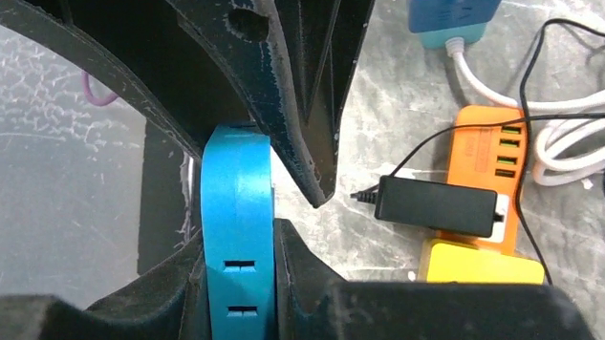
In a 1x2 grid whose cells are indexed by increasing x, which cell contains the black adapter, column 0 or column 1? column 1
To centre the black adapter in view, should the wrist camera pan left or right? right
